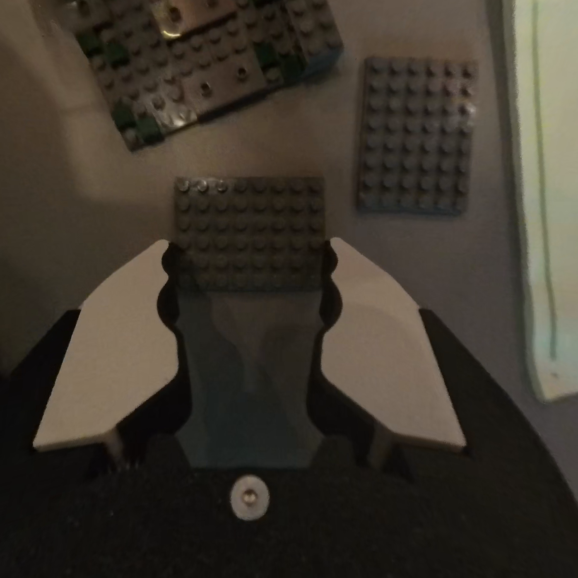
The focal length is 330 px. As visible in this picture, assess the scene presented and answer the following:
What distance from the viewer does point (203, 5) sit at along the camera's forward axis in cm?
12.5

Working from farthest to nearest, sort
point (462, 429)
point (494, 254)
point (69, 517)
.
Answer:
point (494, 254) → point (462, 429) → point (69, 517)

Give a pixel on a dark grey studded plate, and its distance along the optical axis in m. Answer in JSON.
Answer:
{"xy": [248, 232], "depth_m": 0.140}

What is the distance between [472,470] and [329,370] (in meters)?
0.029

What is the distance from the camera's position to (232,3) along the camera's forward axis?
126mm

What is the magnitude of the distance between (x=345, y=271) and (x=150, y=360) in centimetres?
6.4

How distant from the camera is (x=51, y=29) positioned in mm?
121

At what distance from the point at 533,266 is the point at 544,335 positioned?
32 mm

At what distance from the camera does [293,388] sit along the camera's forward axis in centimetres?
15.7

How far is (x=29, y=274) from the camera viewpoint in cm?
13.3

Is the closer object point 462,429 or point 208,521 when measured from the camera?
point 208,521

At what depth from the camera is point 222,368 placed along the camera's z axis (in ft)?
0.496

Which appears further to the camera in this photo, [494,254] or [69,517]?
[494,254]

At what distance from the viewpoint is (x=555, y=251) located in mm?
162

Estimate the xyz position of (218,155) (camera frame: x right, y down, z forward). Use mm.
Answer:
(-32, -59, 138)

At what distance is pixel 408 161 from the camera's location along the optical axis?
14.6 centimetres

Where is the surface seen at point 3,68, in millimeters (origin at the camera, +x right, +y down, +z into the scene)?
(-121, -93, 120)

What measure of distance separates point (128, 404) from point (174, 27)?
0.144m
